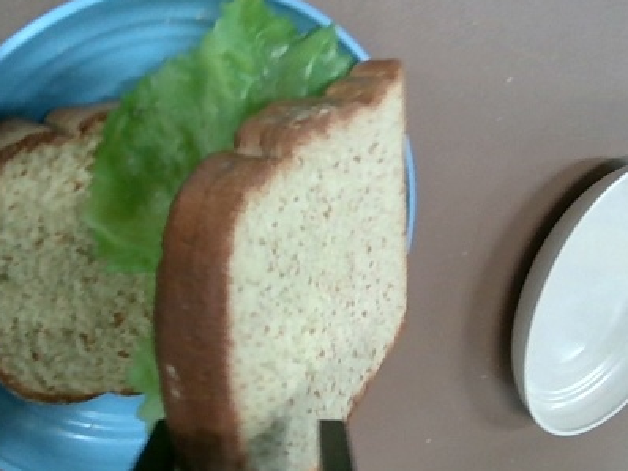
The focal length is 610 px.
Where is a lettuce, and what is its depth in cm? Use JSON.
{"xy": [183, 112], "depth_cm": 19.8}
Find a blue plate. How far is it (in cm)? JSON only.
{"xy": [85, 51], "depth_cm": 19.2}
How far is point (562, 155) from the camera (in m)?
0.366
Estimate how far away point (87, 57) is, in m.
0.194
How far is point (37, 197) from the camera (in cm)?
19.3
